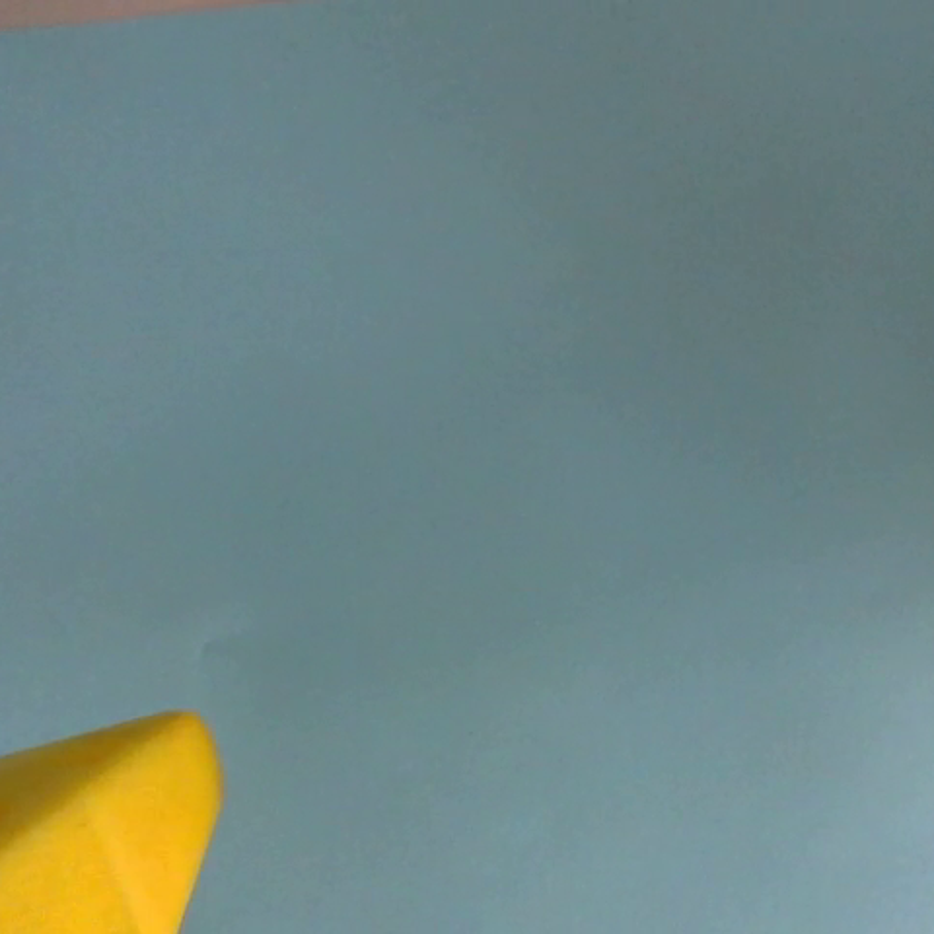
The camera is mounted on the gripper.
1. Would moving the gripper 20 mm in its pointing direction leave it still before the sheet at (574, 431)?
Yep
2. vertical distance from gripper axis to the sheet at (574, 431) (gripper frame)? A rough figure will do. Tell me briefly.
Jog 26 mm up.
